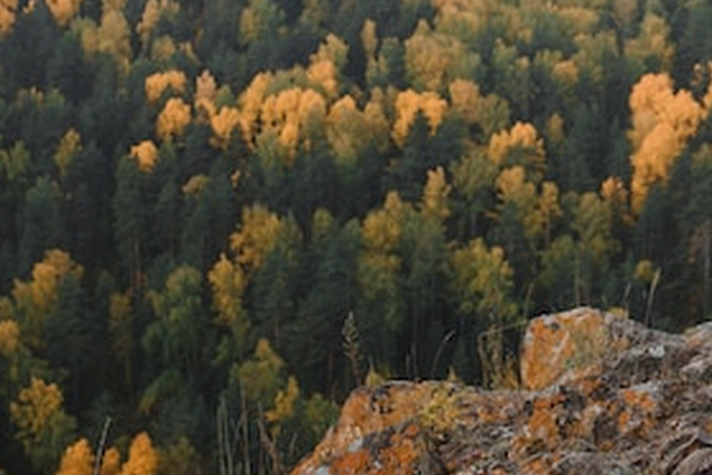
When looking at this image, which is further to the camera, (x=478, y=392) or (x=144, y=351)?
(x=144, y=351)

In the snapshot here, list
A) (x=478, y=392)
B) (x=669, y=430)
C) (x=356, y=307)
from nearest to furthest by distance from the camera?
(x=669, y=430), (x=478, y=392), (x=356, y=307)

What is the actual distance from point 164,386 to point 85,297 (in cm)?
1116

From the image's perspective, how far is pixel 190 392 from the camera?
2728 inches

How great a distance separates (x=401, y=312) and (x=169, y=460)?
23.3 m

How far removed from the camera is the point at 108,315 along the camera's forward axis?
7816 cm

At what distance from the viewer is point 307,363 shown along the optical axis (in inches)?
2649

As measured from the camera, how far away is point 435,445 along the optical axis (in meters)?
4.20

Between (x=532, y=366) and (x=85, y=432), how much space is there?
65.2 metres

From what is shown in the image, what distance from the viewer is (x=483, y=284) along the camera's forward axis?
70.5 m

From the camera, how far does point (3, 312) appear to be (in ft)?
251

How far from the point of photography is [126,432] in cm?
6930

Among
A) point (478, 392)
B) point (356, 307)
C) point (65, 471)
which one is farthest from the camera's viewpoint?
point (356, 307)

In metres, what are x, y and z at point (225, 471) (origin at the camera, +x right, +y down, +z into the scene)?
(-0.59, 1.07, 5.08)

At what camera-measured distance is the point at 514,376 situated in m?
6.28

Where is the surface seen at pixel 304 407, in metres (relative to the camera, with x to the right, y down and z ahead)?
(-2.54, 8.74, 56.24)

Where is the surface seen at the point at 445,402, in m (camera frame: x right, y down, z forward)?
(0.37, 0.68, 4.43)

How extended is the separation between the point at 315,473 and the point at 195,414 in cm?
5797

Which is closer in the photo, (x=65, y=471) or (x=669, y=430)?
(x=669, y=430)

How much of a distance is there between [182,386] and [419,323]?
16.5 metres

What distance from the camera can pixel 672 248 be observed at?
7753cm

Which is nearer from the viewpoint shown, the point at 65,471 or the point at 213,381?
the point at 65,471

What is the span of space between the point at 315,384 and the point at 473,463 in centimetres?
6414
